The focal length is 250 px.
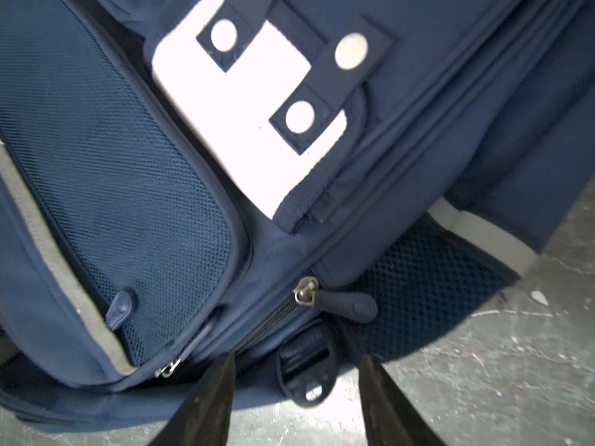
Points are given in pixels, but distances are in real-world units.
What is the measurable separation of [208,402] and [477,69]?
0.479 feet

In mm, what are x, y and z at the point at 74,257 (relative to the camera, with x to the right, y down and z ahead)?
(-134, 19, 151)

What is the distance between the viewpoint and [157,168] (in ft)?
0.437

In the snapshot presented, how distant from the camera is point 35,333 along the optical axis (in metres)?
0.155

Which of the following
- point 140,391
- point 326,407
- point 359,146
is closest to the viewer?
point 359,146

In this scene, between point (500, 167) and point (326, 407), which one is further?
point (326, 407)

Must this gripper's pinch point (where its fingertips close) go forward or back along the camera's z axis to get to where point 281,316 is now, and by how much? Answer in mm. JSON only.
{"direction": "forward", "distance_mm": 38}

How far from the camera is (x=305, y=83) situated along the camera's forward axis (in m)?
0.111

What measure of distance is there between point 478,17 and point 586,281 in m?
0.147

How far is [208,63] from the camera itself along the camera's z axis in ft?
0.418

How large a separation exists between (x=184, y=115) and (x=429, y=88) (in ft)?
0.387

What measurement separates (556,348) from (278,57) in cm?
21.2

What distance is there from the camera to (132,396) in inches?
5.87

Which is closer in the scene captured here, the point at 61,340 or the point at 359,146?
the point at 359,146

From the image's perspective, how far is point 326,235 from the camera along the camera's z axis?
0.397ft

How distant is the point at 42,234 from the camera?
156 mm

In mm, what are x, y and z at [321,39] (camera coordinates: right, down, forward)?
(11, -76, 111)

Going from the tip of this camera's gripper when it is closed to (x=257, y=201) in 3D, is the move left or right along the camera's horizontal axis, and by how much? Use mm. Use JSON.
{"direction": "left", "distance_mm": 19}

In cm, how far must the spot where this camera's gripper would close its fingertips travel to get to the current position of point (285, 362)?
4.0

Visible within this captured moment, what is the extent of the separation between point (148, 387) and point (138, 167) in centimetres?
12.1

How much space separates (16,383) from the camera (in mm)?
171

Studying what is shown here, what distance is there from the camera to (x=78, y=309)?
14.5 cm

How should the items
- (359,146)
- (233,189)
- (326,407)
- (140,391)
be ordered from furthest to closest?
1. (326,407)
2. (140,391)
3. (233,189)
4. (359,146)

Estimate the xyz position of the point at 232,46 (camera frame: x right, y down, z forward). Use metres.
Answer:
(-0.032, -0.082, 0.123)

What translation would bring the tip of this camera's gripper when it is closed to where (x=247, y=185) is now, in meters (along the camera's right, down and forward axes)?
(-0.024, -0.067, 0.027)

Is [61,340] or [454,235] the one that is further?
[61,340]
